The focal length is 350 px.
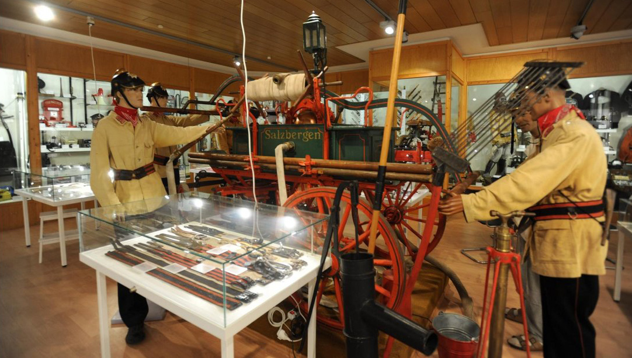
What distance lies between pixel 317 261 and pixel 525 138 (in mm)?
3092

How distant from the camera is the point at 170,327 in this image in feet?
9.18

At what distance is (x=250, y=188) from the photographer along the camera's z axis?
392 cm

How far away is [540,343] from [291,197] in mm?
2118

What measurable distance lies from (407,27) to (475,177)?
3679mm

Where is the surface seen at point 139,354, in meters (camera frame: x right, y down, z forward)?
(-1.26, 1.25, 2.47)

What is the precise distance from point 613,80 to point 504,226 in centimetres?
303

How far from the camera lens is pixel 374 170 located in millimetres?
2484

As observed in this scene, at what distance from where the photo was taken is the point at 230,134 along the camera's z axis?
3838mm

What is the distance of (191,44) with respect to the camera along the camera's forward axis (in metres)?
6.00

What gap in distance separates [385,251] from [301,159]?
1.17m

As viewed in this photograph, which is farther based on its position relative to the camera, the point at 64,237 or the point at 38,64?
the point at 38,64

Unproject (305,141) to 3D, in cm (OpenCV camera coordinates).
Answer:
(-9, -32, 294)

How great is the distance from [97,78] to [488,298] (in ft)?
21.9

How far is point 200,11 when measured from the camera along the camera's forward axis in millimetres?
4496

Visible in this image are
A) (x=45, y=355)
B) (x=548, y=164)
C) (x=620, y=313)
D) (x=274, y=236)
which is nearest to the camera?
(x=548, y=164)

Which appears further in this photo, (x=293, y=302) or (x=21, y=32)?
(x=21, y=32)

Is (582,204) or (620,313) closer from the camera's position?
(582,204)

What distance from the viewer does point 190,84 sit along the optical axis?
7.36m

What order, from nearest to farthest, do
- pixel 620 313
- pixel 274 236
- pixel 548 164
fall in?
pixel 548 164, pixel 274 236, pixel 620 313

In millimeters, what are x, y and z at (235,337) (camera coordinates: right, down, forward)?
(-615, 1207, 2641)

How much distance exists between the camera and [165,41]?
584 centimetres

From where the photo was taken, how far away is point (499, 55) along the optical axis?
5.82m
